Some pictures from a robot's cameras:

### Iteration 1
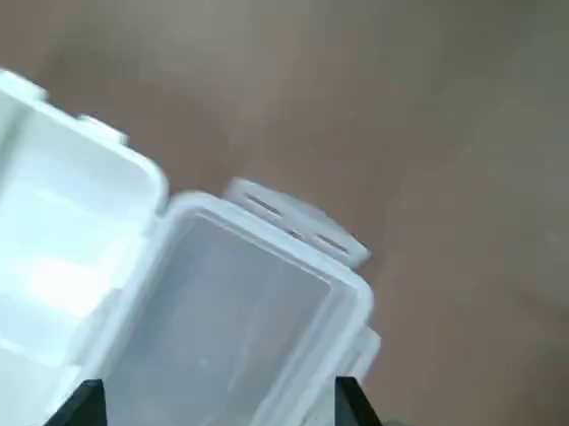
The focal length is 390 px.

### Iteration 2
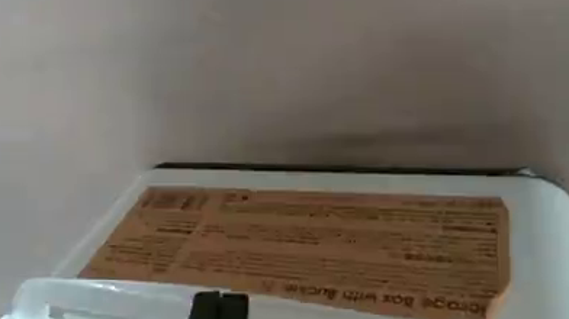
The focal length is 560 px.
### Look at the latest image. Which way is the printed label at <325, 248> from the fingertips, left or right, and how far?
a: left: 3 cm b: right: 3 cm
b

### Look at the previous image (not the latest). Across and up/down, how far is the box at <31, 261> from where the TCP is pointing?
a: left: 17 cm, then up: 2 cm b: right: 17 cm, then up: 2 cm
a

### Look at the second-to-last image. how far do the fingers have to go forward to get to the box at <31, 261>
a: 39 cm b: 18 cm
b

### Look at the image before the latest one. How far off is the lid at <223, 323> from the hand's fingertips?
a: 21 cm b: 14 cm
a

